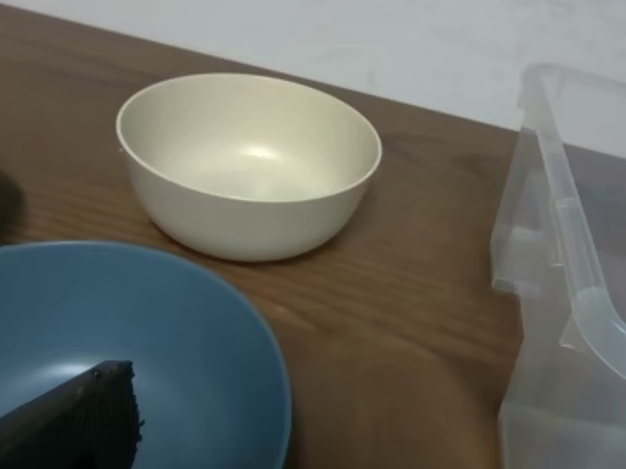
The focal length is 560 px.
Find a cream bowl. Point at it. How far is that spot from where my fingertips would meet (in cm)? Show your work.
Where the fingertips would meet: at (388, 387), depth: about 9.5 cm
Cream bowl: at (254, 154), depth: about 43.8 cm
Ahead = object depth - fingertip depth = 43.8 - 9.5 = 34.3 cm
Right of the fingertips: about -10.8 cm
Down from the fingertips: about -6.1 cm
Straight-line distance = sqrt(ahead^2 + right^2 + down^2) = sqrt(34.3^2 + (-10.8)^2 + (-6.1)^2) = 36.5 cm
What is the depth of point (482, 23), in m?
0.557
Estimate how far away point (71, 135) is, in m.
0.429
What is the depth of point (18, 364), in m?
0.252
